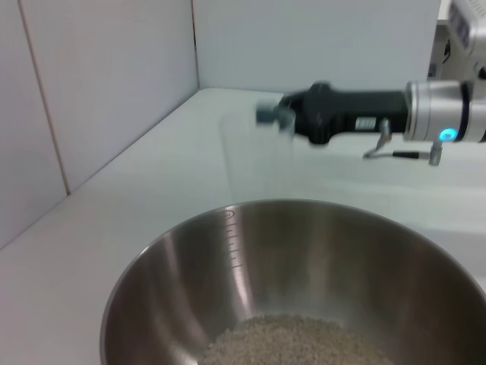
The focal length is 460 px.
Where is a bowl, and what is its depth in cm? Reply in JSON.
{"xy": [190, 258], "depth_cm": 34.4}
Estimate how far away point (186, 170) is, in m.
0.595
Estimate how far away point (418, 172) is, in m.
0.567
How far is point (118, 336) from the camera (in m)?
0.278
